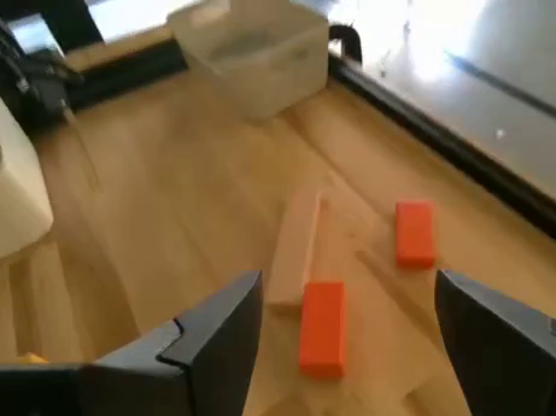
<question>Going by the picture alone, is the red block at (x=321, y=324) up or down from the light plank at (x=298, y=246)? One word.</question>
<answer>down</answer>
<question>With an aperture of 1 cm, is the gripper wide enough for the red block at (x=321, y=324)?</question>
<answer>Nope.</answer>
